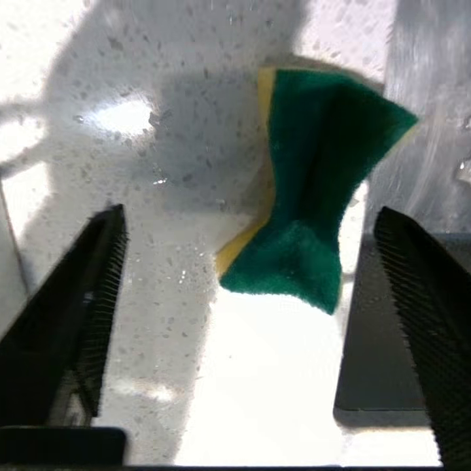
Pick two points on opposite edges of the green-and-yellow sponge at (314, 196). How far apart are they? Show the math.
Actual span ≈ 9.3 cm
Edges: (285, 294), (351, 77)
Span in pixels = √((351 − 285)² + (294 − 77)²) = 227 px
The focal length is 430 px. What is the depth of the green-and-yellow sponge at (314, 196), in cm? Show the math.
Depth = focal length × actual span / span in pixels = 430 × 9.3 / 227 = 17.6 cm
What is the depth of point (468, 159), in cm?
39.3
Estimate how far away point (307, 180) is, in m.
0.17
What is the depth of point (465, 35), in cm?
34.9
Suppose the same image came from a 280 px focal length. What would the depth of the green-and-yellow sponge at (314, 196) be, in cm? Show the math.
Depth = focal length × actual span / span in pixels = 280 × 9.3 / 227 = 11.5 cm
